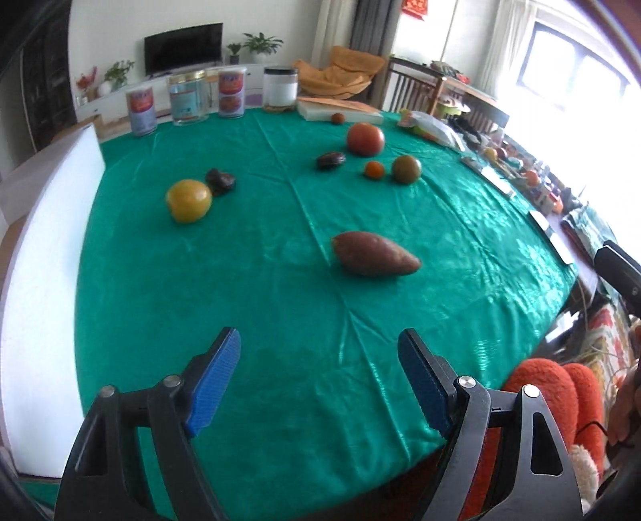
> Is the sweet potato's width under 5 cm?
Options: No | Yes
Yes
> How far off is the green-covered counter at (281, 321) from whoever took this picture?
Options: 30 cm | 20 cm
20 cm
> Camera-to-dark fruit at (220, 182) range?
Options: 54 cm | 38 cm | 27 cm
27 cm
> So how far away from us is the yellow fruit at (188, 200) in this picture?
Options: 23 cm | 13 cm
23 cm
